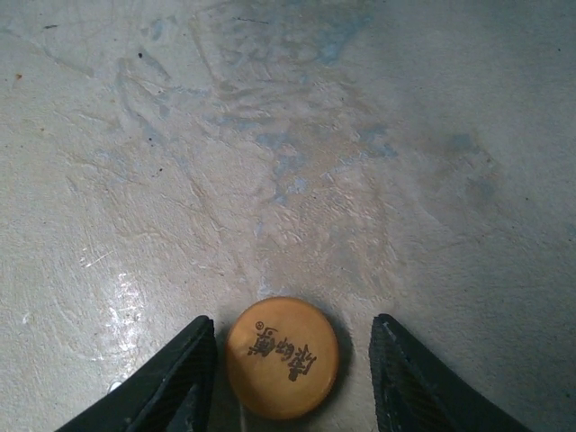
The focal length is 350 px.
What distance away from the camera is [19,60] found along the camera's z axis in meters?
0.146

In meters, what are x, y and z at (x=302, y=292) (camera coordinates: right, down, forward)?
(0.004, 0.023, 0.104)

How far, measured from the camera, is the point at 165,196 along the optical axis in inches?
4.65

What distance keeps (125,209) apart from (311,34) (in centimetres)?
10.2

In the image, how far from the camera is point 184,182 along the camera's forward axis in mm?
120

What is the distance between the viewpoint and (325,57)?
0.466 feet

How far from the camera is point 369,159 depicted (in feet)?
0.399

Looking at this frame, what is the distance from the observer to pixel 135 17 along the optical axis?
155 mm

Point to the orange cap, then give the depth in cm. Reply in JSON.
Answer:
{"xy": [282, 358], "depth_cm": 8.8}

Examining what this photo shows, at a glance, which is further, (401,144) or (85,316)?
(401,144)

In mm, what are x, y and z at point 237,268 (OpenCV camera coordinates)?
(-15, 17, 107)

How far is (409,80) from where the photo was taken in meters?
0.136

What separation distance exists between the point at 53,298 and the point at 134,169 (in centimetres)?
4.8

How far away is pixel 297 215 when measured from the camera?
0.114 metres

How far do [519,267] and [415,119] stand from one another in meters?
0.060

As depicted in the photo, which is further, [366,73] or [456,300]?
[366,73]

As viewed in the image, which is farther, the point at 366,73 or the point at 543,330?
the point at 366,73

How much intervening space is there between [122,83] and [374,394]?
141mm

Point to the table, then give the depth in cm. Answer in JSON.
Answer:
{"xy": [378, 135], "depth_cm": 12.6}
